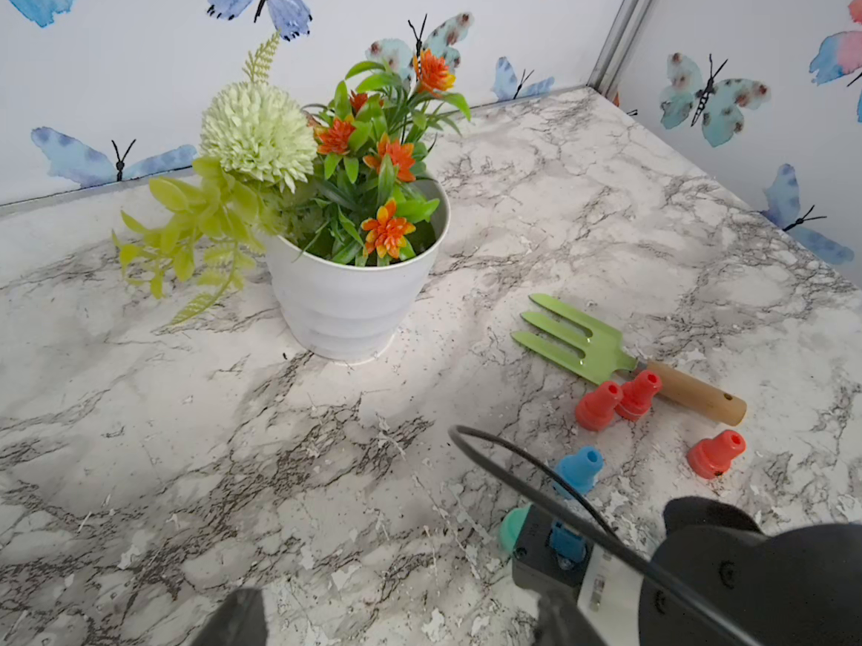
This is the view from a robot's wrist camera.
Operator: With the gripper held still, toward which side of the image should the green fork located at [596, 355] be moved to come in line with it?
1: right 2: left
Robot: 2
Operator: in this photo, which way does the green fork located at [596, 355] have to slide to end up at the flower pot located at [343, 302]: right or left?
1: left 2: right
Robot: 1
